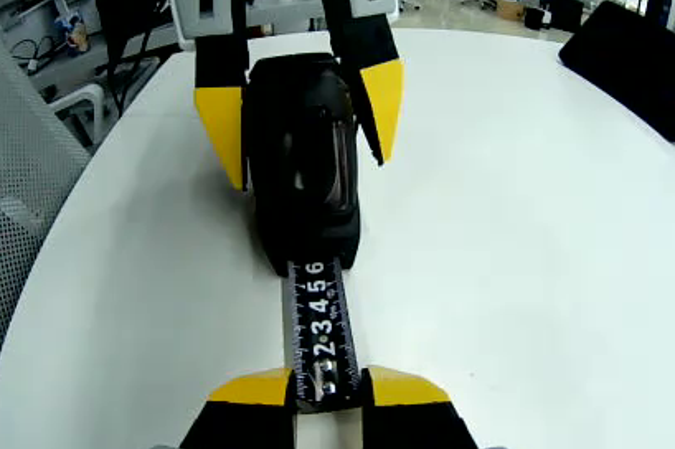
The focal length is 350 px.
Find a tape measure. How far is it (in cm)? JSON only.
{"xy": [322, 337], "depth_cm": 13.0}
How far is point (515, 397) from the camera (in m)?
0.109
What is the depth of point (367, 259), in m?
0.167
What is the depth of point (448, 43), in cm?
41.7
